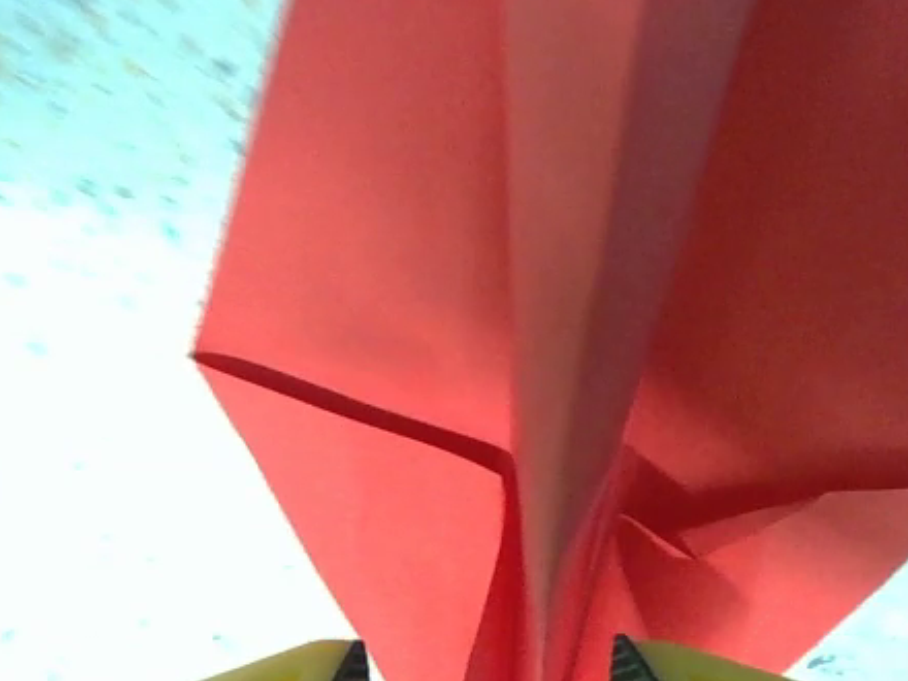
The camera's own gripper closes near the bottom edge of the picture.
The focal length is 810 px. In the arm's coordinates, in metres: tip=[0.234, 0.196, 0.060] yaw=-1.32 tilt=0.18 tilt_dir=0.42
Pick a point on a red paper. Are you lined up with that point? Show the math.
Red paper: at (593, 339)
Where the gripper would land: (498, 499)
Error right in the image ≈ 0.014 m
Error up in the image ≈ 0.031 m
Image right, in the arm's axes = (cos(yaw), sin(yaw)) = (cos(-1.32), sin(-1.32)) = (0.248, -0.969)
Image up, in the arm's axes = (-sin(yaw), cos(yaw)) = (0.969, 0.248)
Move = error right * image right + error up * image up = 0.014 * (0.248, -0.969) + 0.031 * (0.969, 0.248) = (0.034, -0.006) m
New position = tip + move = (0.234, 0.196) + (0.034, -0.006) = (0.268, 0.190) m
Distance to move = sqrt(0.034^2 + (-0.006)^2) = 0.035 m
Lined up (within 0.02 m)? 0.035 >= 0.02, so no
